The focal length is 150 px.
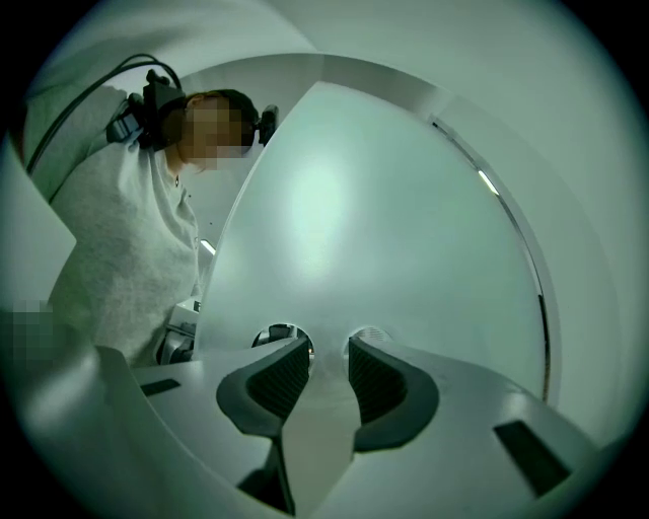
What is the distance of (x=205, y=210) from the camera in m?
3.188

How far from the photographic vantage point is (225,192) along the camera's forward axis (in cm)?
279.7

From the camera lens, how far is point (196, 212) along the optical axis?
3.178 meters

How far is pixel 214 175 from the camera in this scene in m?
2.403

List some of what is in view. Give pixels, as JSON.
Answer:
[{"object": "pane", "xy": [386, 223]}]

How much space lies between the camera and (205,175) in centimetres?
237.3

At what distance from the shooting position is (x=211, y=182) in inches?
99.68
